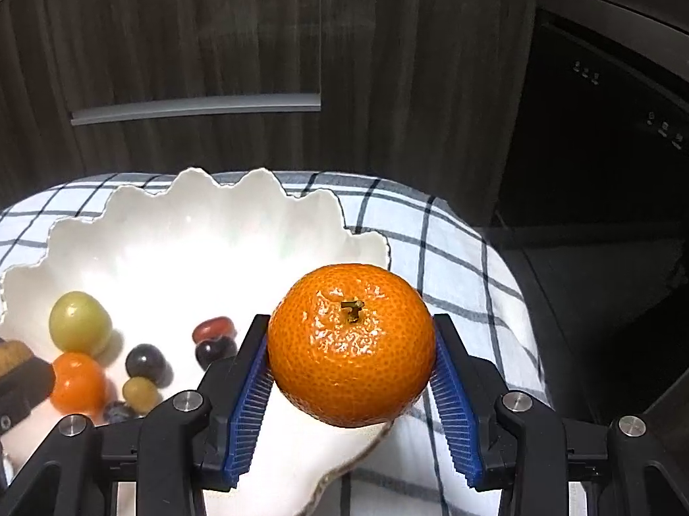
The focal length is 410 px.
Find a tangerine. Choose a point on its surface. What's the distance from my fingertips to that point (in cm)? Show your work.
Where the fingertips would meet: pixel (354, 327), depth ~ 12.9 cm
Tangerine: pixel (350, 335), depth ~ 9.1 cm
Ahead = object depth - fingertip depth = 9.1 - 12.9 = -3.8 cm
Right of the fingertips ~ -0.1 cm
Down from the fingertips ~ -0.9 cm
Total distance = sqrt(ahead**2 + right**2 + down**2) = sqrt((-3.8)**2 + (-0.1)**2 + (-0.9)**2) = 3.9 cm
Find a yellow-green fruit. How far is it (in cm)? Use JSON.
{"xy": [80, 324], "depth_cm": 21.4}
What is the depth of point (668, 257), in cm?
35.5
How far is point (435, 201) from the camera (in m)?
0.402
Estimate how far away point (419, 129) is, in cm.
82.2
